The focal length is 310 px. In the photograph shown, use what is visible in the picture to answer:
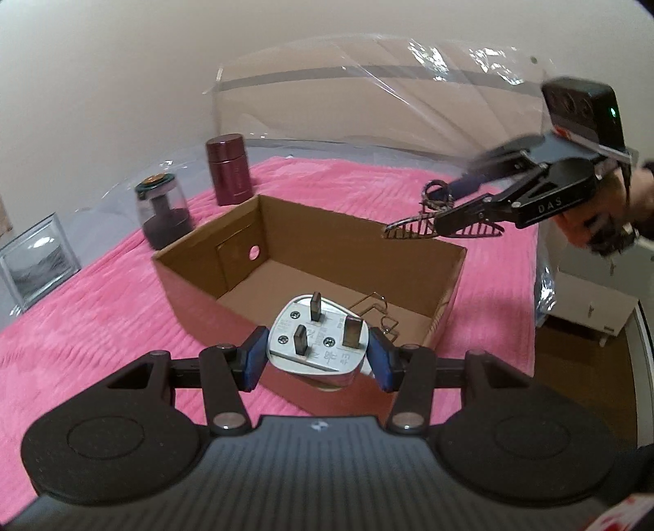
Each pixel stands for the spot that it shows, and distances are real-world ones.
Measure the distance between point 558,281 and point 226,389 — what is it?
1.07m

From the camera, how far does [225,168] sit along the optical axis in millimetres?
764

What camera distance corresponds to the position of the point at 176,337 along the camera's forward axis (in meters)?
0.41

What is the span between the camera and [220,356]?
0.320 feet

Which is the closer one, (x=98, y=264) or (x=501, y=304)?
(x=501, y=304)

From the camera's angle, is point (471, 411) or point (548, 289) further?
point (548, 289)

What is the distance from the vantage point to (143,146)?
1.22 meters

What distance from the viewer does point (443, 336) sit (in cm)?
37.8

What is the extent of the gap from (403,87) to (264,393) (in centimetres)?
110.2

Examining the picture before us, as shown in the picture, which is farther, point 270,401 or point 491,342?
point 491,342

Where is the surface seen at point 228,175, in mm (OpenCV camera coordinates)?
(-239, -220, 776)

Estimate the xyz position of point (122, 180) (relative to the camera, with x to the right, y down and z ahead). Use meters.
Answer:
(-0.904, -0.358, 1.169)

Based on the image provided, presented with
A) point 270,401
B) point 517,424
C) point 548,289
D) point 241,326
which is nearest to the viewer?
point 517,424

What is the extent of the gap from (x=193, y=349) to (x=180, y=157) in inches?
45.68

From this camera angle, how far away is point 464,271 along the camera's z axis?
0.49 meters

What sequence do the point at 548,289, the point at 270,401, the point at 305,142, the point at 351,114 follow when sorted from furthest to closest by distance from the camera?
1. the point at 305,142
2. the point at 351,114
3. the point at 548,289
4. the point at 270,401

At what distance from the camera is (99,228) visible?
0.82m

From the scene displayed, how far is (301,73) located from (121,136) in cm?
87.2

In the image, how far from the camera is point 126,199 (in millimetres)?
1019

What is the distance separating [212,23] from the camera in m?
1.26

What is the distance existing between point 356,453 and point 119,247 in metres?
0.79

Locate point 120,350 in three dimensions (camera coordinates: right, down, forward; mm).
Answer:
(-301, 141, 381)

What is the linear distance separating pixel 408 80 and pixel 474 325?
959 mm
